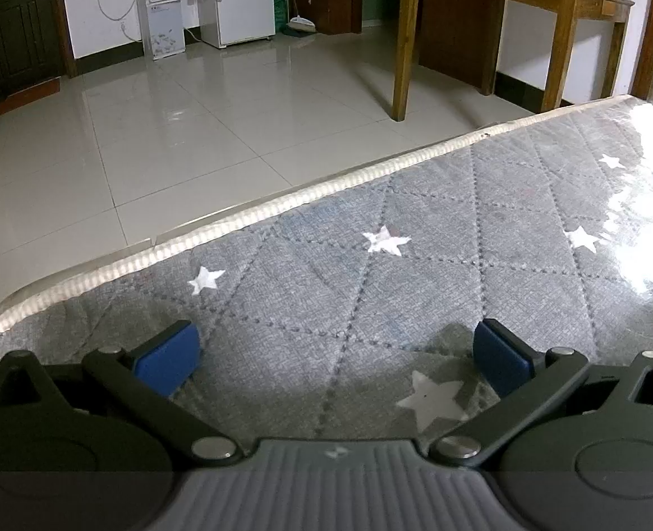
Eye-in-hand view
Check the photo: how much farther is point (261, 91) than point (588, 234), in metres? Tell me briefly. Roughly 1.96 m.
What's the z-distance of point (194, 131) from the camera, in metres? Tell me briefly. Roughly 1.79 m.
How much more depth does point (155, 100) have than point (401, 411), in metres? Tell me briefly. 1.99 m.
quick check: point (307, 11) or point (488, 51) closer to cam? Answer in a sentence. It looks like point (488, 51) is nearer.
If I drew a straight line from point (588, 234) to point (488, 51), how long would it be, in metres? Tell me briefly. Roughly 2.32 m in a straight line.
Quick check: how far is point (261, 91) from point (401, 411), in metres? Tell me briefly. Roughly 2.29 m.
